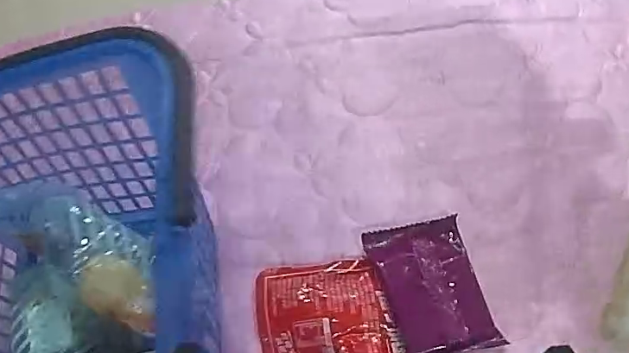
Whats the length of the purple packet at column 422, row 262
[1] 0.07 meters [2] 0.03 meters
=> [1] 0.07 meters
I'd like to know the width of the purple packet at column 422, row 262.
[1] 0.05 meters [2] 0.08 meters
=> [1] 0.05 meters
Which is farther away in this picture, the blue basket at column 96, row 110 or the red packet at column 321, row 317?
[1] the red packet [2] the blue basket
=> [1] the red packet
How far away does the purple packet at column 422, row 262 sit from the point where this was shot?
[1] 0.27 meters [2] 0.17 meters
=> [1] 0.27 meters
